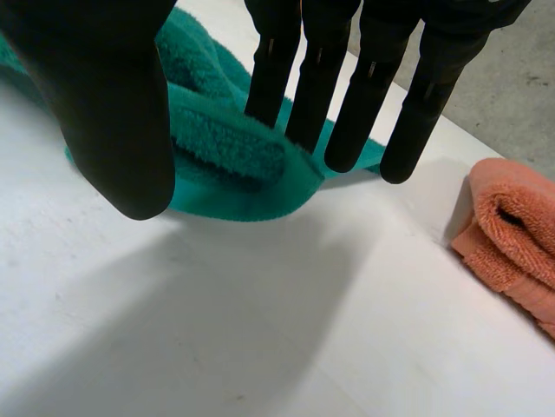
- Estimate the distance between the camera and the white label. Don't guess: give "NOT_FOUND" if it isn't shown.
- NOT_FOUND
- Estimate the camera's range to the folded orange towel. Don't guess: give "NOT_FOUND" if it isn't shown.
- 20.8 cm.
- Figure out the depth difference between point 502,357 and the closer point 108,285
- 6.3 cm.
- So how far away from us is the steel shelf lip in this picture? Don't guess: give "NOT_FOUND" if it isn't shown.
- NOT_FOUND
